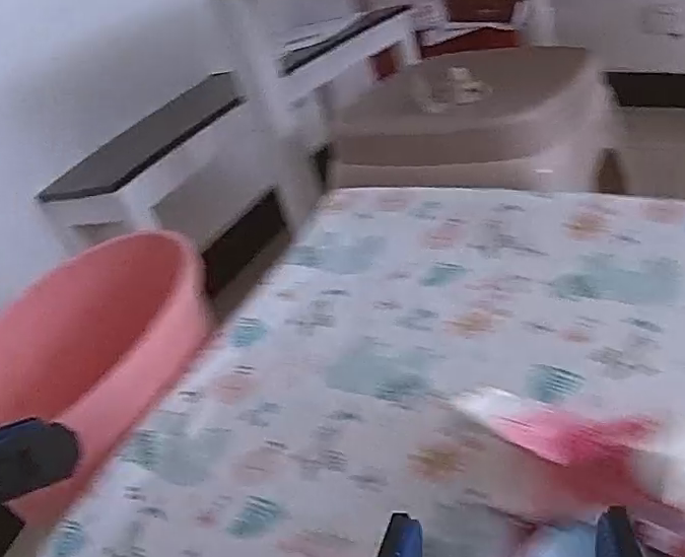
(1) How far apart are pixel (260, 456) and pixel (444, 320) in real space, point to point?
Solution: 11.5 centimetres
(2) please estimate depth for pixel (550, 92)
Solution: 58.2 centimetres
(3) I want to know how far pixel (550, 92) is from pixel (232, 301).
Solution: 100.9 centimetres
(4) Is pixel (338, 535) set back farther from the camera than pixel (402, 344)?
Solution: no
(5) Roughly how far is pixel (294, 376) from pixel (402, 344) in the actual scene?
Solution: 5.8 centimetres
